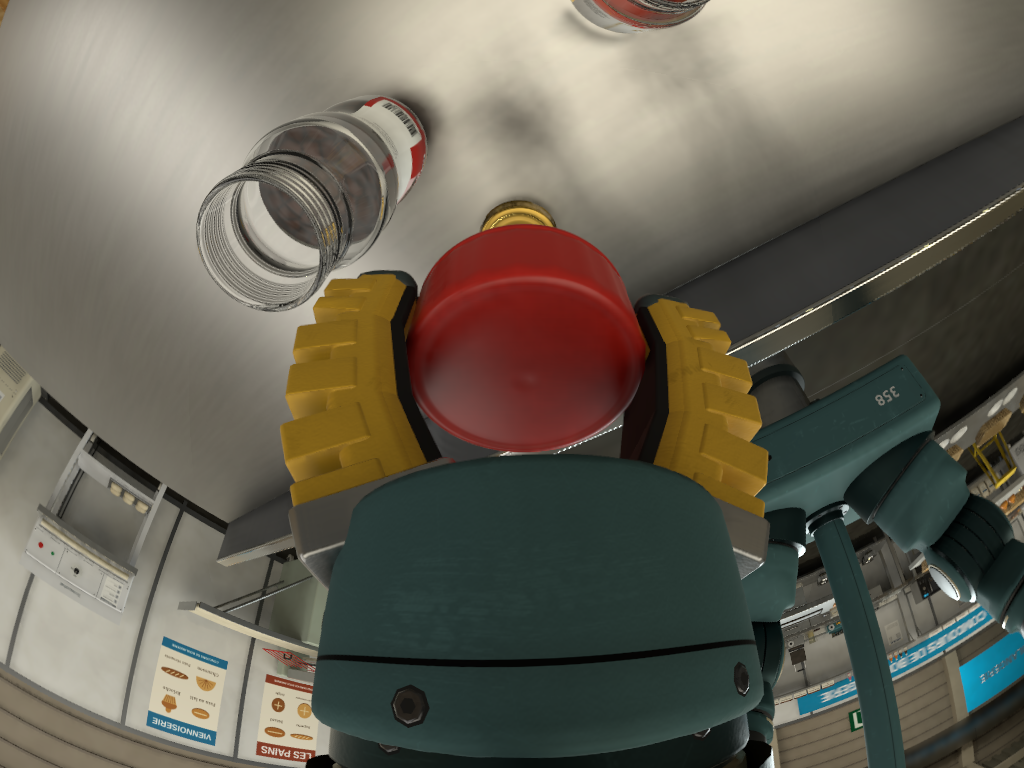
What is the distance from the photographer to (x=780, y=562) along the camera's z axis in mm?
404

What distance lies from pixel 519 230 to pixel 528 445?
0.064 meters

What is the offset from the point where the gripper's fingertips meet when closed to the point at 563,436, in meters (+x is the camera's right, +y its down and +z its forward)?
(0.012, 0.028, 0.005)

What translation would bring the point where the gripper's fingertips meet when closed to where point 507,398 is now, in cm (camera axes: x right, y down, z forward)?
(-0.5, 1.6, -0.7)

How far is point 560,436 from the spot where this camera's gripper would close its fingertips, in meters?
0.031

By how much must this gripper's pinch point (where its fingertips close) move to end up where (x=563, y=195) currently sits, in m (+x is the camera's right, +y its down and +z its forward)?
(0.033, -0.123, 0.156)

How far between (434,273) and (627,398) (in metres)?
0.062

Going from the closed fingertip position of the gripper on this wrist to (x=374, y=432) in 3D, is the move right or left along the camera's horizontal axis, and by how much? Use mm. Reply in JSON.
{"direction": "left", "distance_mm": 27}

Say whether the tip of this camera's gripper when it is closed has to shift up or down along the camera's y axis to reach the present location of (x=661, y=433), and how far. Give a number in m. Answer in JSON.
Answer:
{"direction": "down", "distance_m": 0.022}

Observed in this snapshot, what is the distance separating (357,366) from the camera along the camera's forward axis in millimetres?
79

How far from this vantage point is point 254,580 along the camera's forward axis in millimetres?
2900

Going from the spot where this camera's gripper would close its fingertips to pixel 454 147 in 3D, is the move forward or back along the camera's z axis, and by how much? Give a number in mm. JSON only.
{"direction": "forward", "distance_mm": 130}

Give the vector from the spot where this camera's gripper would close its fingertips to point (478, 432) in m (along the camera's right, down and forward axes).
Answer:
(-0.014, 0.027, 0.004)

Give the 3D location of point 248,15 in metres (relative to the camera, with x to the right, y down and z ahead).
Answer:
(-0.180, -0.252, 0.157)

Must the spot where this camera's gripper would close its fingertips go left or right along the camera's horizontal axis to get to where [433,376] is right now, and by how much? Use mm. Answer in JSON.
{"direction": "left", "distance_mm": 24}

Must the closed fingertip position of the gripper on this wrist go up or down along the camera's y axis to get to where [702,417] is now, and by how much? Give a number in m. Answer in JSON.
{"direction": "down", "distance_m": 0.019}

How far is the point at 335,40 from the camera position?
185mm

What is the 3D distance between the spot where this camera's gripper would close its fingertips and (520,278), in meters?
0.034

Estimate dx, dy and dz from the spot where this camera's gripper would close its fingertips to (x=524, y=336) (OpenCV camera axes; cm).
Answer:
(-0.1, 0.1, -2.1)

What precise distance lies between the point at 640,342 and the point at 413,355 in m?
0.056
